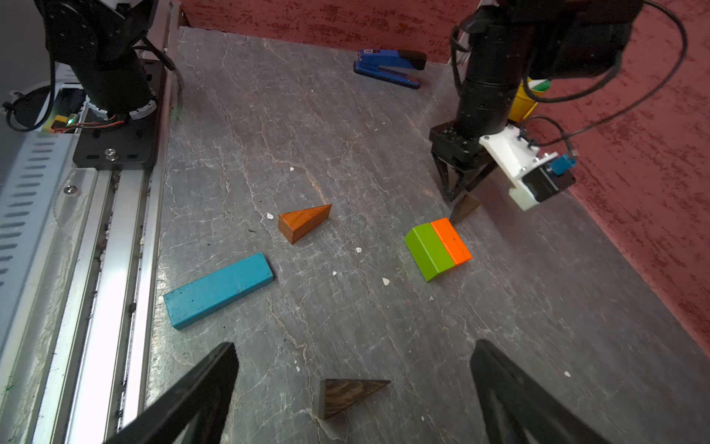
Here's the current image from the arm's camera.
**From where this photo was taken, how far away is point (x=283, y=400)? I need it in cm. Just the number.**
21.5

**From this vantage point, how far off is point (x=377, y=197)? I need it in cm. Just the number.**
36.7

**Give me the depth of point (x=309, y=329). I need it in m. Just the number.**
0.250

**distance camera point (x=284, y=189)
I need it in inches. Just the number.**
13.0

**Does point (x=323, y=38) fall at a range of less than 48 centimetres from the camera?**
no

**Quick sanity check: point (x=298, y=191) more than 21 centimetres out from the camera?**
yes

